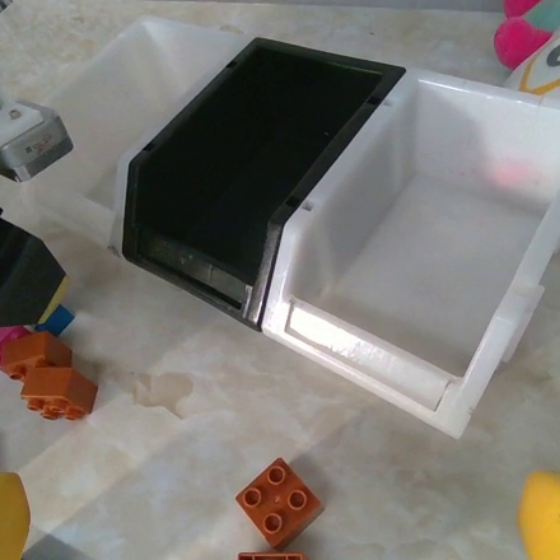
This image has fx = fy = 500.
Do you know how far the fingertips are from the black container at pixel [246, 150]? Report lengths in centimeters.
34.0

